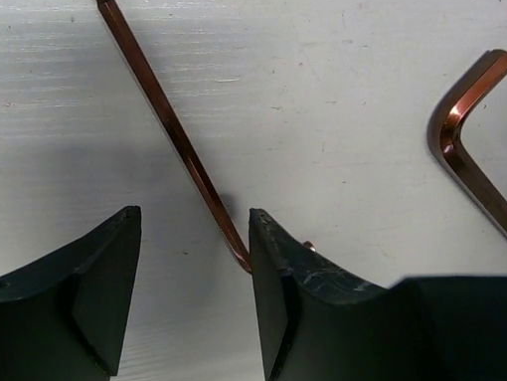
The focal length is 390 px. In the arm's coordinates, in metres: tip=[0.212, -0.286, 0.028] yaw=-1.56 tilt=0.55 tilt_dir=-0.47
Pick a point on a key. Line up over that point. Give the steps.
Key: pixel (175, 129)
Where the gripper would land: (184, 199)
Error right in the image ≈ -0.004 m
Error up in the image ≈ 0.031 m
Image right, in the arm's axes = (cos(yaw), sin(yaw)) = (cos(-1.56), sin(-1.56)) = (0.011, -1.000)
Image up, in the arm's axes = (-sin(yaw), cos(yaw)) = (1.000, 0.011)
Move = error right × image right + error up × image up = -0.004 × (0.011, -1.000) + 0.031 × (1.000, 0.011) = (0.031, 0.004) m
New position = tip + move = (0.212, -0.286) + (0.031, 0.004) = (0.243, -0.282) m
Distance to move = √(0.031² + 0.004²) = 0.031 m
Lined up before the move (within 0.02 m)? 0.031 ≥ 0.02, so no
